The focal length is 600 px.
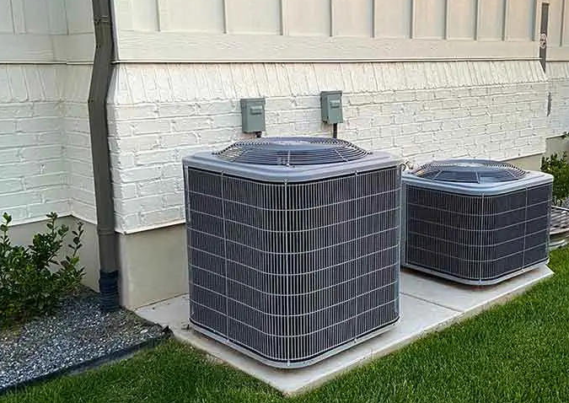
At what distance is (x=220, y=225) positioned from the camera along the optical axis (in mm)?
3154

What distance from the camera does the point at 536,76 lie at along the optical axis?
6305 mm

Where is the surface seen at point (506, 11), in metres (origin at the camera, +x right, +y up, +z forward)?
(2.24, 1.92, 5.81)

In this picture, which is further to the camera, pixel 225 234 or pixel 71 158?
pixel 71 158

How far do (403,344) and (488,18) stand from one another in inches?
148

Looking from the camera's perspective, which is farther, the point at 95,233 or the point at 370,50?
the point at 370,50

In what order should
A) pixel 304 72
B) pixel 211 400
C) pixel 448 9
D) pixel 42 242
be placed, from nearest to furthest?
1. pixel 211 400
2. pixel 42 242
3. pixel 304 72
4. pixel 448 9

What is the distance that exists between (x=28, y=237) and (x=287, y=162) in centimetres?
202

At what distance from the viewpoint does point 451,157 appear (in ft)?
18.6

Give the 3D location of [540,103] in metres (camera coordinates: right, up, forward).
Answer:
(2.84, 1.09, 6.40)

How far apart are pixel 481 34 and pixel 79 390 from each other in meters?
4.68

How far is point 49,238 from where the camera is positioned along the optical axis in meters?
3.80

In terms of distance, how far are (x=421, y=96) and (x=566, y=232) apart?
1731mm

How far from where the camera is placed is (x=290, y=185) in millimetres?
2776

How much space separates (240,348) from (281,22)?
229 cm

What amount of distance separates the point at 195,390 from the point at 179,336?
61 cm

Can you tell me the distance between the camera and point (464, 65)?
560 centimetres

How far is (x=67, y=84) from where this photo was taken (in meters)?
3.93

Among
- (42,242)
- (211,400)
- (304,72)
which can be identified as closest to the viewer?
(211,400)

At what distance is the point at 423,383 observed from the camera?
2887 millimetres

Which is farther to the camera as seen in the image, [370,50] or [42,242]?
[370,50]

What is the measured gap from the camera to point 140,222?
12.4 ft

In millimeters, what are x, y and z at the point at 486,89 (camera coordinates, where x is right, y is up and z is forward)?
(2020, 1114, 5797)
